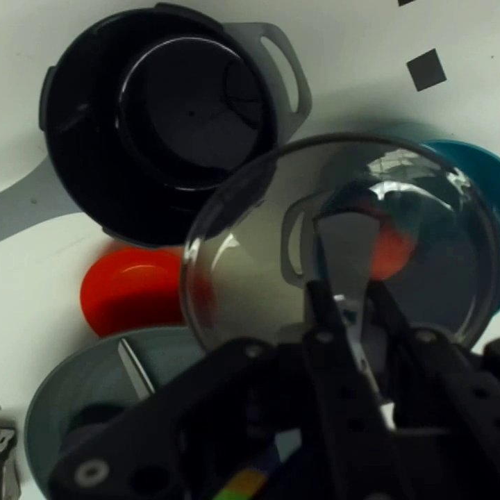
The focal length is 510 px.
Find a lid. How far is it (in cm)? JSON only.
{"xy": [374, 176], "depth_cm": 16.5}
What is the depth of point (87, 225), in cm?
34.8
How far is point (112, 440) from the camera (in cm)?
9.2
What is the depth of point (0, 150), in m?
0.330
